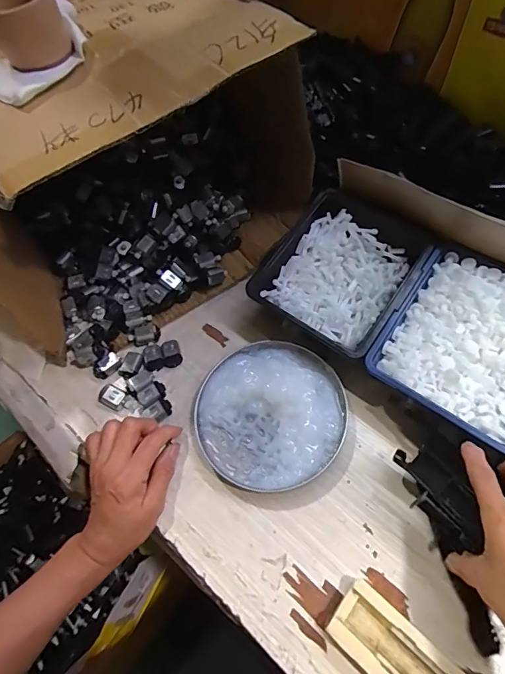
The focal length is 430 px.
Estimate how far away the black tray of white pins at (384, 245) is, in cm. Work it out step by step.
Edges: (380, 210), (305, 330)
True size ≈ 15.6 cm
Apparent size = √((380 - 305)² + (330 - 210)²) = 142 px
Depth = focal length × true size / apparent size = 430 × 15.6 / 142 = 47.2 cm
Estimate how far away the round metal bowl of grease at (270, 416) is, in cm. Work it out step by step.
Edges: (193, 416), (348, 416)
True size ≈ 15.3 cm
Apparent size = 348 - 193 = 155 px
Depth = focal length × true size / apparent size = 430 × 15.3 / 155 = 42.4 cm
